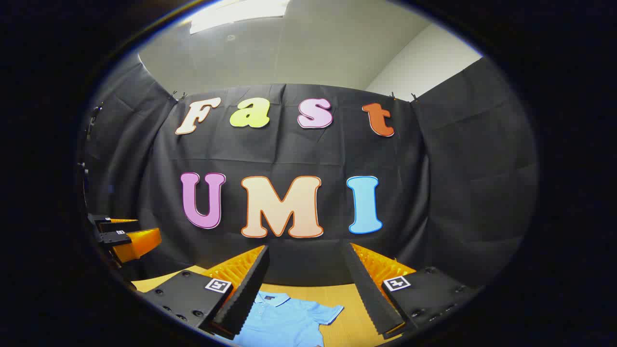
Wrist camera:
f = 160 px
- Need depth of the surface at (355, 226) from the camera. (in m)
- 0.642m.
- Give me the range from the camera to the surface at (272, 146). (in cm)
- 71.8cm.
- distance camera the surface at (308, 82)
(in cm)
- 196.6cm.
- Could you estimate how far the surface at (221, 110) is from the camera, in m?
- 0.738m.
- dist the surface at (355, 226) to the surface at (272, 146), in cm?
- 57.5cm.
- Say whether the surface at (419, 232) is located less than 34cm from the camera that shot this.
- No.
